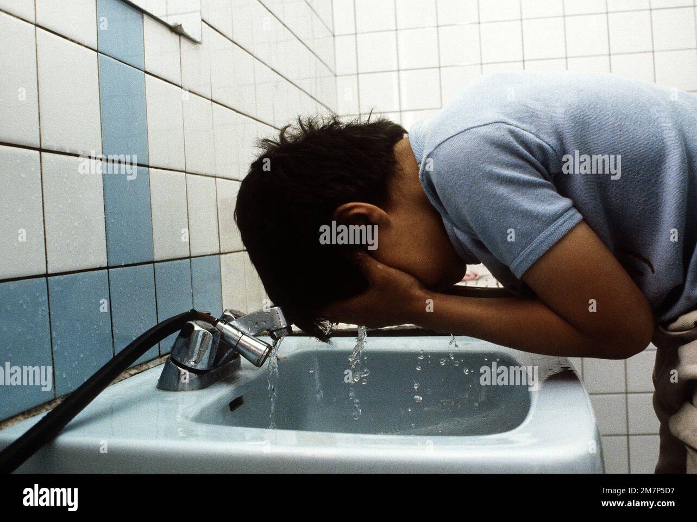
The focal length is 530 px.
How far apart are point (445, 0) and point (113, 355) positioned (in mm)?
1495

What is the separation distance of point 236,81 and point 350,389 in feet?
1.88

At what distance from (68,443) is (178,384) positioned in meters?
0.16

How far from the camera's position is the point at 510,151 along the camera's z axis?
480 mm

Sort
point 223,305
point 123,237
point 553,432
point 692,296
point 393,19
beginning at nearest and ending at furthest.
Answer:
point 553,432 → point 692,296 → point 123,237 → point 223,305 → point 393,19

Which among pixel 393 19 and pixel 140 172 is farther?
pixel 393 19

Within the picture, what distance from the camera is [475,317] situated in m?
0.57

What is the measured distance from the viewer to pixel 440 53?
1.65 m

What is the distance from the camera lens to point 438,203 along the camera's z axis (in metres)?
0.54

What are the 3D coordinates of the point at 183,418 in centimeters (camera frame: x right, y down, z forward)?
(-16, 15, 51)

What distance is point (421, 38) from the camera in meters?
1.66

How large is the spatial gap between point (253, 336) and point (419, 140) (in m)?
0.29

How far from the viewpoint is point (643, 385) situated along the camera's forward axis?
156cm

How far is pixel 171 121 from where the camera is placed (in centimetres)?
74

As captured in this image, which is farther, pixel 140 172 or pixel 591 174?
pixel 140 172

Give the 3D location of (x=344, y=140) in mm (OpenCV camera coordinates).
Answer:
(-5, -138, 606)

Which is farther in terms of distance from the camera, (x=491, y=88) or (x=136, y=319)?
(x=136, y=319)

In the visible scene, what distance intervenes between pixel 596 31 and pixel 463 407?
53.7 inches

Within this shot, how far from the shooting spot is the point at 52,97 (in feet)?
1.75

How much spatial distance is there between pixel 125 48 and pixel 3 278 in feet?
1.07

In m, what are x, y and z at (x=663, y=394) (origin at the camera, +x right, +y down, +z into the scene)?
(0.36, 0.15, 0.60)

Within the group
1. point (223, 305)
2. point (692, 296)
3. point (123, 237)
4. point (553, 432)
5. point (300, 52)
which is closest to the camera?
point (553, 432)

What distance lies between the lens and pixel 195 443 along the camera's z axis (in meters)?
0.44
